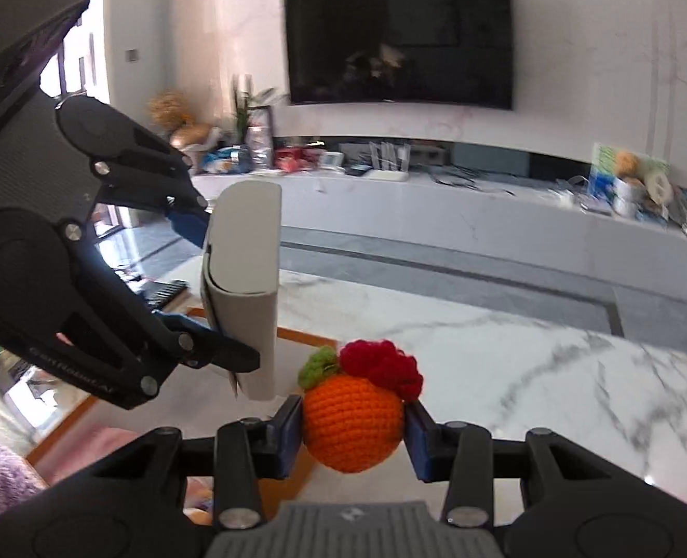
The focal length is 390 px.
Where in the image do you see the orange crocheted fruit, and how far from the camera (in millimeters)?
(351, 426), 113 millimeters

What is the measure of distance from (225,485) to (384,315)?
583mm

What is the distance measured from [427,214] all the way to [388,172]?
1.033ft

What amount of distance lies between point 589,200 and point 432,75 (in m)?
0.924

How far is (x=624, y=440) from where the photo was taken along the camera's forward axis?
1.162 ft

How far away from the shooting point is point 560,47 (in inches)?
52.51

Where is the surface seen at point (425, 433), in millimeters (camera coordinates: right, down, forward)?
(21, 40, 95)

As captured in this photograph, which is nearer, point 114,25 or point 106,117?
point 106,117

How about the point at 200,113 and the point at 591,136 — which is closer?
the point at 591,136

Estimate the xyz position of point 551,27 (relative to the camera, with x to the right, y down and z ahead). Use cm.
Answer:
(91.7, -117.2, 130.5)

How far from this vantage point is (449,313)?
0.632 meters

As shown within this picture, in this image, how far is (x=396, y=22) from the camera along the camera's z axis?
1.557 metres

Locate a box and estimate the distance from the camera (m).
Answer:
(302, 340), 0.415 m

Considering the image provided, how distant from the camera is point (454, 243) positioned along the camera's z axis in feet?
5.849

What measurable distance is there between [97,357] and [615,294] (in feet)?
5.827

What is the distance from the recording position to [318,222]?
2093mm

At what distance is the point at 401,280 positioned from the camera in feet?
5.199

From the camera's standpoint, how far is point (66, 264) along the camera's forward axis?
9.9 cm

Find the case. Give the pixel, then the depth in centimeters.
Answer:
[247, 281], 14.3 centimeters
